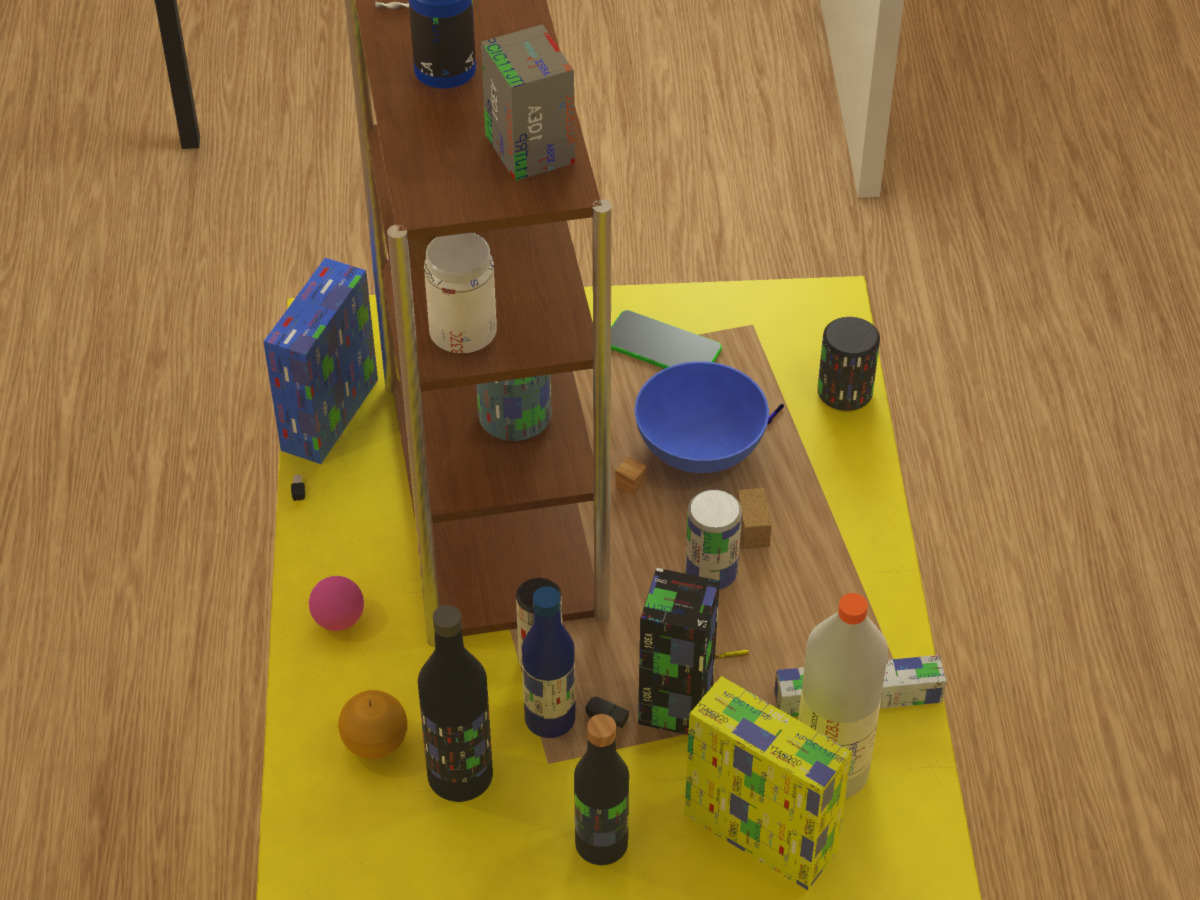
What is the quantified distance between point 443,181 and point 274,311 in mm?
1730

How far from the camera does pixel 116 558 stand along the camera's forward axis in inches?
142.13

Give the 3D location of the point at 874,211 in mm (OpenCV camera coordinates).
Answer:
(500, -435, 4143)

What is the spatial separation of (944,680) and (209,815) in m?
1.188

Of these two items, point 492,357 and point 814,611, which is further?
point 814,611

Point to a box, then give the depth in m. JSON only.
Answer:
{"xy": [765, 782], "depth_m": 2.433}

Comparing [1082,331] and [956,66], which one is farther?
[956,66]

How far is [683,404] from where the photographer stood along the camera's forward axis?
117.57 inches

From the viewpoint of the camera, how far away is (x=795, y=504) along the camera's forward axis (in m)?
2.896

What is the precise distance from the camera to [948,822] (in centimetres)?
258.5

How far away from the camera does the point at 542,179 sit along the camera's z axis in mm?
2296

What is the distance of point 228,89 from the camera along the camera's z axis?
4.371 meters

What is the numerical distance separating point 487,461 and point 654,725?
0.367 m

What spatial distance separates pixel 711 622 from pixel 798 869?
28.9 centimetres

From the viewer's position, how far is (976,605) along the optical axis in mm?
3547

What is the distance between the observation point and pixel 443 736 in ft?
8.223

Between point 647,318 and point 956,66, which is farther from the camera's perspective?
point 956,66

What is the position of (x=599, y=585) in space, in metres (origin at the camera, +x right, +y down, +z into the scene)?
(-0.001, 0.162, 2.718)
